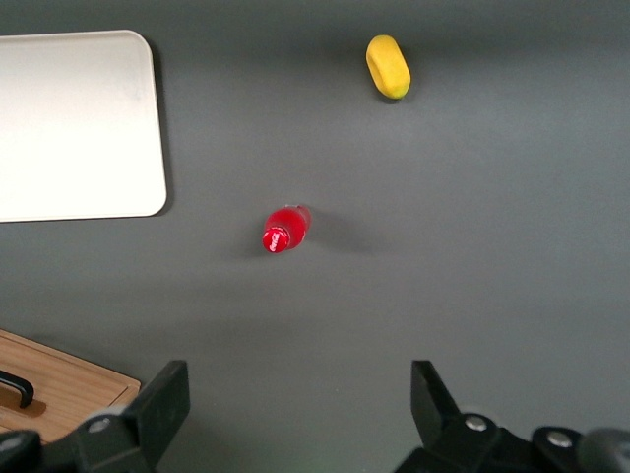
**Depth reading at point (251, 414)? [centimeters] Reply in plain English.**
Estimated at 65.4 centimetres.

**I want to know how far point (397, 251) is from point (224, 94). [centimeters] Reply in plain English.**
35.6 centimetres

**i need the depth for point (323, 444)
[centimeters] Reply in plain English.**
It's about 66.3 centimetres away.

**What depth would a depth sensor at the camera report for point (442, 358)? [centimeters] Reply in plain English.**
Point (442, 358) sits about 63.2 centimetres away.

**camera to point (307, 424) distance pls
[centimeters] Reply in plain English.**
Around 65.6 centimetres.

